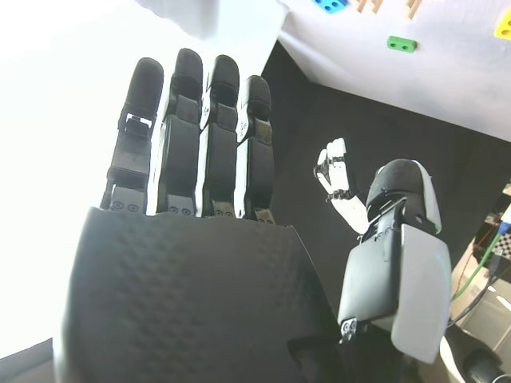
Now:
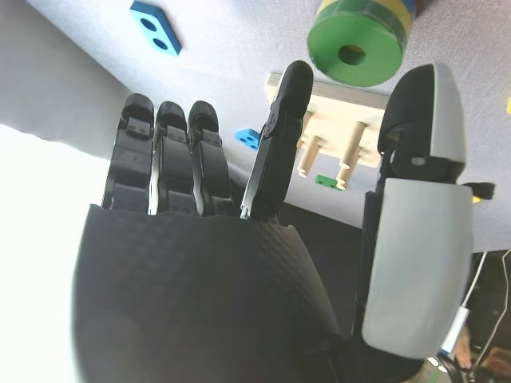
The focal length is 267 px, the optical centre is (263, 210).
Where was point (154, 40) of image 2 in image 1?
out of view
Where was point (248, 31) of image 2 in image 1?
out of view
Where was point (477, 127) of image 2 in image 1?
out of view
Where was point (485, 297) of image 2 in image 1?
out of view
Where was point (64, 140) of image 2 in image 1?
[169, 16]
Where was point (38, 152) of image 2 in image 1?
[152, 26]
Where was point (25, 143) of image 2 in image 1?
[144, 17]
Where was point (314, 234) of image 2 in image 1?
[383, 126]
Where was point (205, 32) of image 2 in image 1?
out of view
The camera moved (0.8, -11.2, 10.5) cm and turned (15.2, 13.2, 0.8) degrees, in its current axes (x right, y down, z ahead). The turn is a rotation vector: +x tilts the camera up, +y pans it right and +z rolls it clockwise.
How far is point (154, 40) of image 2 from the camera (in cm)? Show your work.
Match in image 1: out of view, so can't triangulate
Estimated depth ≈ 21.9 cm
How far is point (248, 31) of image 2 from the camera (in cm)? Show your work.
Match in image 1: out of view, so can't triangulate
Estimated depth ≈ 18.0 cm
